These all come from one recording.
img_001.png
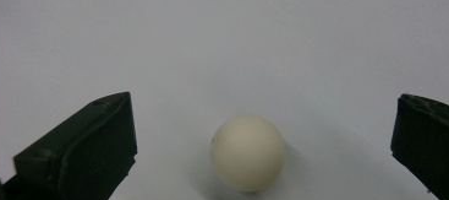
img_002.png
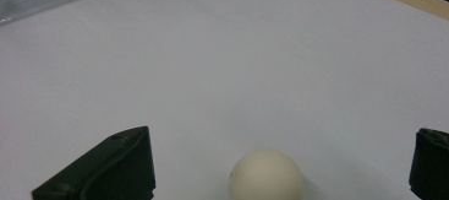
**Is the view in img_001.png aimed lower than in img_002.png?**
yes

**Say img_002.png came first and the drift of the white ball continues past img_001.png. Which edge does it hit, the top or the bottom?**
the top

